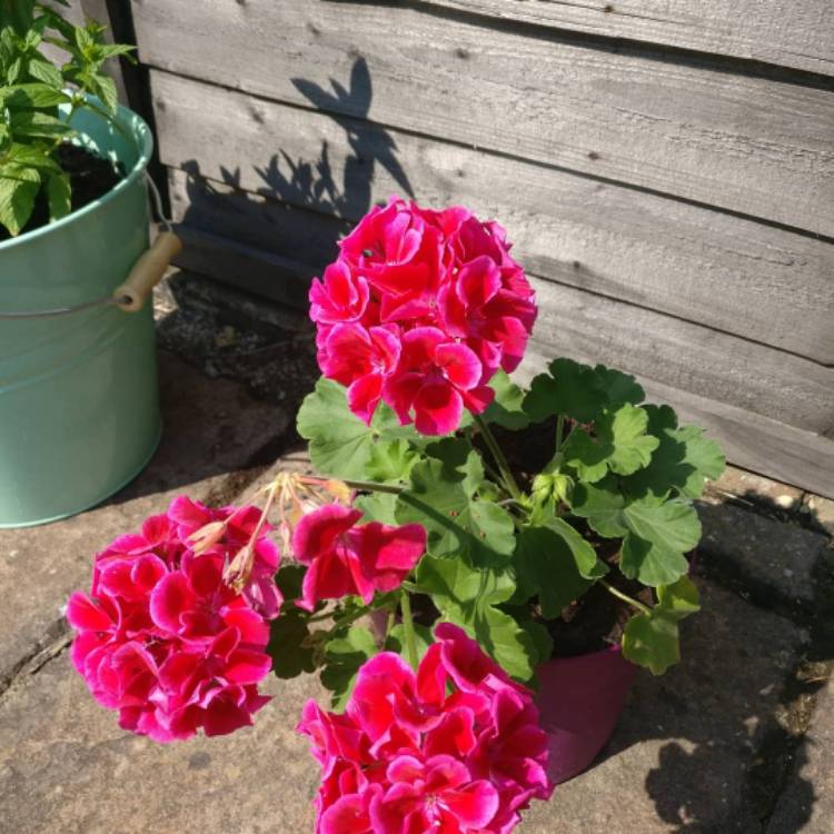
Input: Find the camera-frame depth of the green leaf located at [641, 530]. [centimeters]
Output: Estimated at 94.5 cm.
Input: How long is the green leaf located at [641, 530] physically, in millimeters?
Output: Maybe 80 mm.
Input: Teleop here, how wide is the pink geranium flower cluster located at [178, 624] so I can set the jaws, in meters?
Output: Just about 0.102 m.
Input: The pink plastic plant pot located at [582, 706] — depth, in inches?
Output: 40.4 in.
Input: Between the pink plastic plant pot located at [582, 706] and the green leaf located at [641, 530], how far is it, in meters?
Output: It's about 0.148 m.
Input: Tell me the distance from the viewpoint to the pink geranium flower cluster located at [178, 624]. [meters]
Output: About 0.800 m.
